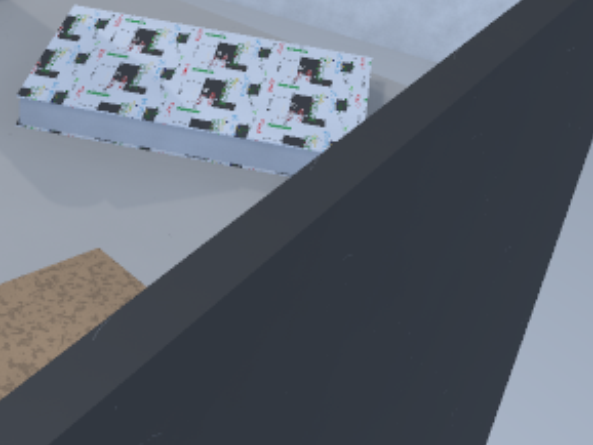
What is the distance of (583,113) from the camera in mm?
759

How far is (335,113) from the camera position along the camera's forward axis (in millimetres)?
764

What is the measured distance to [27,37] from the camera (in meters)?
0.833

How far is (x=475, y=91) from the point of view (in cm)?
52.1

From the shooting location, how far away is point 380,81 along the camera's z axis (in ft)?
2.827

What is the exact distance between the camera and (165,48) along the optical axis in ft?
2.640

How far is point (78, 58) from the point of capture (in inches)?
30.43

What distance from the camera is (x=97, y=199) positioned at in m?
0.678
